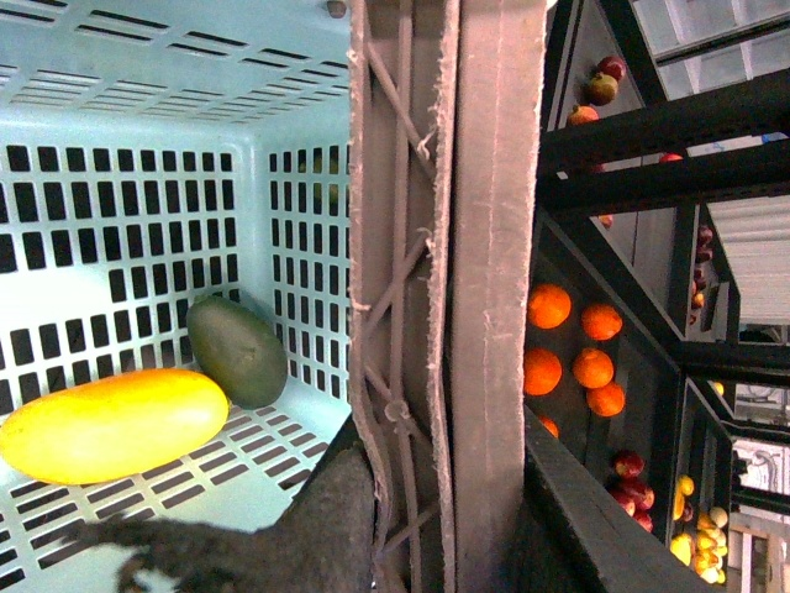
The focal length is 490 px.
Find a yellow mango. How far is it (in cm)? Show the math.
Pixel: (125, 425)
Endpoints: (100, 379), (127, 475)
Span in the image = √((127 - 100)² + (475 - 379)²) = 100 px
Actual span ≈ 5.7 cm
Distance from the camera = focal length · actual span / span in the image = 490 · 5.7 / 100 = 27.9 cm
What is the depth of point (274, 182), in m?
0.357
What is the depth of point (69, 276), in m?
0.292
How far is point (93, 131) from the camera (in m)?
0.285
